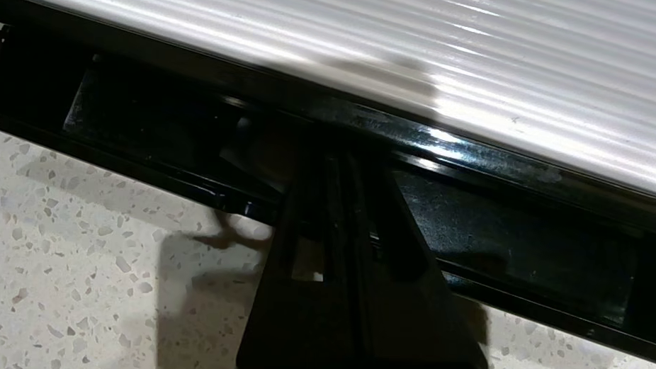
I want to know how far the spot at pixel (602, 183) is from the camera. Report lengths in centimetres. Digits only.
10
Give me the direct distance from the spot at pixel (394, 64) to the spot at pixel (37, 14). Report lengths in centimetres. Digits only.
9
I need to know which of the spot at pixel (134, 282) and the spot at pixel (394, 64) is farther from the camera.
spot at pixel (134, 282)
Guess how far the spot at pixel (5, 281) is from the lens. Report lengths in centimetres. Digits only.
17
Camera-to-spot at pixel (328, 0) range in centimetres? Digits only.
11
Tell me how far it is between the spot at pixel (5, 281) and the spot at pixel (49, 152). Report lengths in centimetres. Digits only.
5
